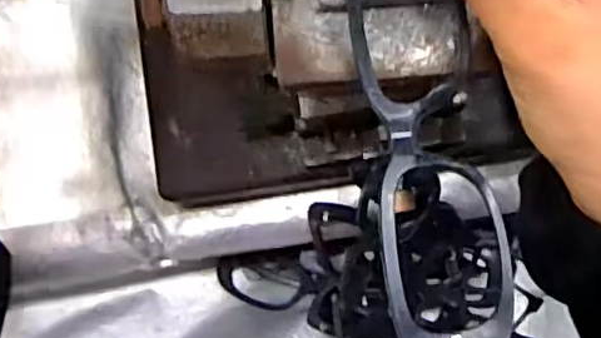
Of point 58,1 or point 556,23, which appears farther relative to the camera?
point 58,1

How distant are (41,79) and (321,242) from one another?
18.7 cm

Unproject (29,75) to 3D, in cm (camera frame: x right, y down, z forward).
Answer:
(-15.3, -5.5, 44.7)

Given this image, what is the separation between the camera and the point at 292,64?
0.824 ft

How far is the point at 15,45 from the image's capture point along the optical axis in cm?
44.6

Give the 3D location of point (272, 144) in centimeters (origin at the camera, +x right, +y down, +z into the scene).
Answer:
(-1.4, -1.3, 39.3)

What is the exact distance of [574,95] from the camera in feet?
0.68

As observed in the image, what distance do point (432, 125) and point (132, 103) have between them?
18.7cm

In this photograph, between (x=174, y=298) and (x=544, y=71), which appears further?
(x=174, y=298)

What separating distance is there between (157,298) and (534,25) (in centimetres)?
41.2

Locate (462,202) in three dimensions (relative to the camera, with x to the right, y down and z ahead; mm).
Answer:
(101, 21, 434)

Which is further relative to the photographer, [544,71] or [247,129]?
[247,129]

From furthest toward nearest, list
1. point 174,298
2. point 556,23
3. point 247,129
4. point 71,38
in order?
1. point 174,298
2. point 71,38
3. point 247,129
4. point 556,23

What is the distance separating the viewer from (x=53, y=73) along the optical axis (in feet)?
1.46

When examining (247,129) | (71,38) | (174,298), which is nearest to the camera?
(247,129)

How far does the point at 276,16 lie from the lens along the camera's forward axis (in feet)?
0.83

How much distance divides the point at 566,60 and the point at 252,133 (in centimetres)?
21.6

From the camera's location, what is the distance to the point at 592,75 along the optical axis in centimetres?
20.3

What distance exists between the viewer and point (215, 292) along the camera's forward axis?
1.839 ft

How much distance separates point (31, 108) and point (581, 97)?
0.34 meters

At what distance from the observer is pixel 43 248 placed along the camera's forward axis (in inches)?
17.33

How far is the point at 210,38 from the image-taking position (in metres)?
0.25

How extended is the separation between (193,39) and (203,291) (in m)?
0.34
